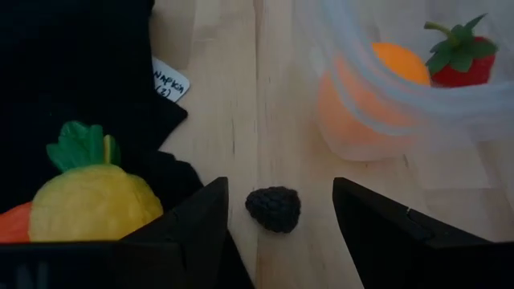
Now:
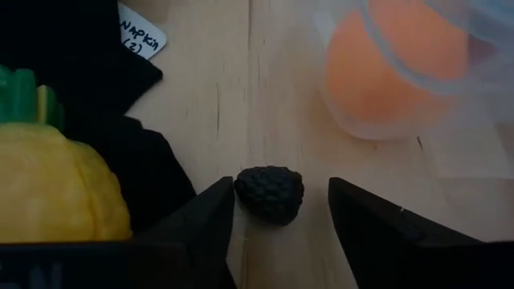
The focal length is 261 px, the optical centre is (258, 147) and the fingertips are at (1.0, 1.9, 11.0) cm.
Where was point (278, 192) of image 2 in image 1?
[277, 207]
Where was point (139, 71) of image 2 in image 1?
[169, 113]
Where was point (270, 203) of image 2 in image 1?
[273, 216]
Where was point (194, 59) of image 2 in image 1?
[212, 98]
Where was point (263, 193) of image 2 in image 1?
[267, 209]
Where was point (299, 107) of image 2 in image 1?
[299, 136]
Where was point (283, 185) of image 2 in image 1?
[281, 201]
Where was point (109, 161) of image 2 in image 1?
[153, 188]
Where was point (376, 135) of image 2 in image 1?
[364, 157]
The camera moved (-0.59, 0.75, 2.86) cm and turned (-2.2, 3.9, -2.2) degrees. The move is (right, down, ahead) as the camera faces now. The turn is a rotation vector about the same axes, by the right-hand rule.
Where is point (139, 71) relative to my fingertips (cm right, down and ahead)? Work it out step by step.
Match in image 1: (169, 113)
Lens distortion: small
Without the rotation = (169, 113) rotated by (2.2, -3.9, 2.2) degrees = (150, 98)
Parallax in y = 98 − 71 = 27 px
Pixels from centre = 98 − 147 = -49 px
Depth = (focal length × move down − pixels from centre × move ahead) ÷ parallax = (261 × 0.75 − (-49) × 2.86) ÷ 27 = (195.75 − (-140.14)) ÷ 27 = 335.89 ÷ 27 = 12.4 cm
Right of the camera = (x − centre x) × depth ÷ focal length = (139 − 258) × 12.4 ÷ 261 = -5.7 cm
Down from the camera = (y − centre y) × depth ÷ focal length = (71 − 147) × 12.4 ÷ 261 = -3.6 cm
From the fingertips = (right, down, depth) − fingertips = (-5.7, -3.6, 12.4) − (1.0, 1.9, 11.0) = (-6.7, -5.5, 1.4) cm
Between the fingers? no
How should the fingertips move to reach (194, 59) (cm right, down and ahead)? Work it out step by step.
Match in image 1: (212, 98)
Lens distortion: small
Without the rotation = (212, 98) rotated by (2.2, -3.9, 2.2) degrees = (195, 85)
Parallax in y = 85 − 59 = 26 px
Pixels from centre = 85 − 147 = -62 px
Depth = (focal length × move down − pixels from centre × move ahead) ÷ parallax = (261 × 0.75 − (-62) × 2.86) ÷ 26 = (195.75 − (-177.32)) ÷ 26 = 373.07 ÷ 26 = 14.3 cm
Right of the camera = (x − centre x) × depth ÷ focal length = (194 − 258) × 14.3 ÷ 261 = -3.5 cm
Down from the camera = (y − centre y) × depth ÷ focal length = (59 − 147) × 14.3 ÷ 261 = -4.8 cm
From the fingertips = (right, down, depth) − fingertips = (-3.5, -4.8, 14.3) − (1.0, 1.9, 11.0) = (-4.5, -6.7, 3.3) cm
Between the fingers? no
